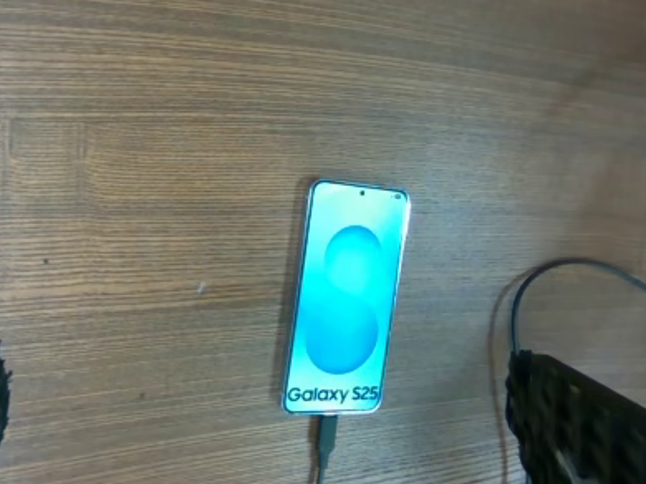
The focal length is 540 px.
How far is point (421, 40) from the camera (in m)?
0.354
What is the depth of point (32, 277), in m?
0.281
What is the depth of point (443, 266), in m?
0.372
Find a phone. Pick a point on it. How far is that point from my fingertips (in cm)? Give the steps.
Where the fingertips would meet: at (262, 379), depth ≈ 9.5 cm
Phone: at (356, 212), depth ≈ 33.5 cm
Ahead = object depth - fingertip depth = 33.5 - 9.5 = 24.0 cm
Right of the fingertips ≈ 5.6 cm
Down from the fingertips ≈ -1.9 cm
Straight-line distance = √(ahead² + right² + down²) = √(24.0² + 5.6² + (-1.9)²) = 24.7 cm
